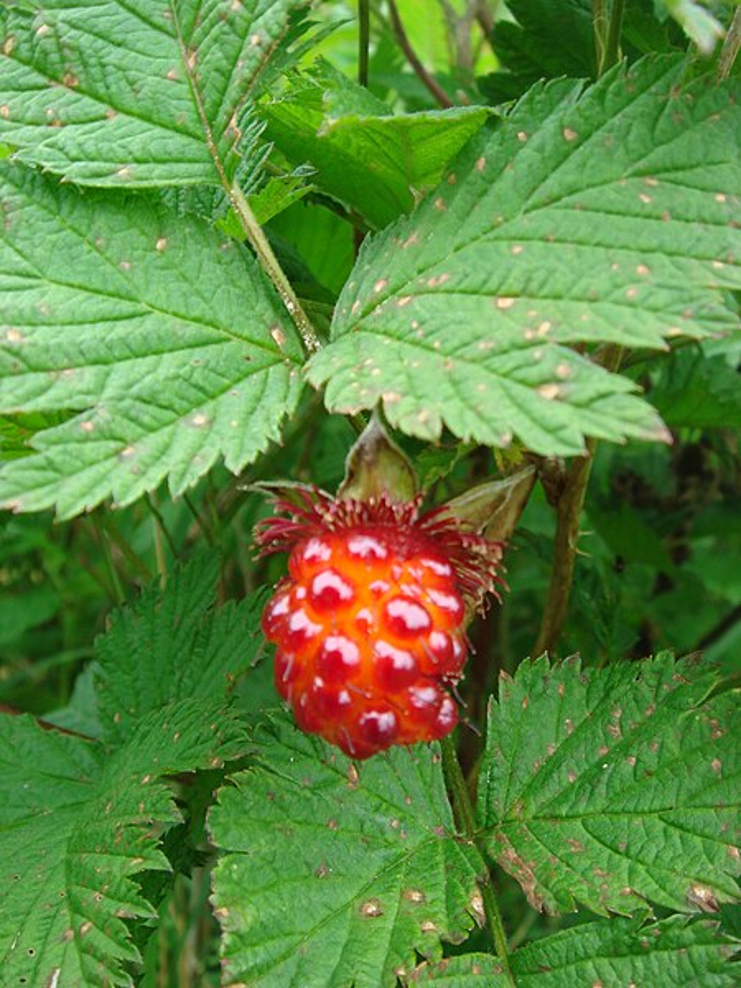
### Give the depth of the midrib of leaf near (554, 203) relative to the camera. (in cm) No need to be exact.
15 centimeters.

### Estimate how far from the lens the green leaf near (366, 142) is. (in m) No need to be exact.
0.17 meters.

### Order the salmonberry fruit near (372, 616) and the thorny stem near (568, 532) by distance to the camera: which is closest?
The salmonberry fruit.

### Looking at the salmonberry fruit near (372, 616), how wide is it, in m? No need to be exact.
0.02 meters.

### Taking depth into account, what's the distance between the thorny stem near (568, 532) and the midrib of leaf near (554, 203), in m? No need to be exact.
0.04 meters.

